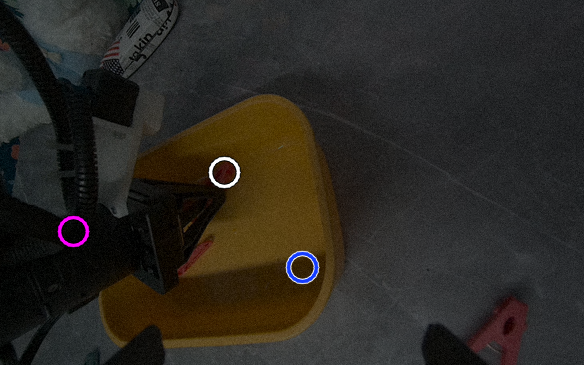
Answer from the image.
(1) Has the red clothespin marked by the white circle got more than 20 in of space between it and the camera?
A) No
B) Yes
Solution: A)
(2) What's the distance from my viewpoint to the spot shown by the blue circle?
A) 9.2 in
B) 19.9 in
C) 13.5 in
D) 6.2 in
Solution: A)
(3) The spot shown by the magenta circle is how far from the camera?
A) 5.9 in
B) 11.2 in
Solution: A)
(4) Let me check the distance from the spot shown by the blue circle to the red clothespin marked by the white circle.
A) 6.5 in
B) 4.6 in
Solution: B)
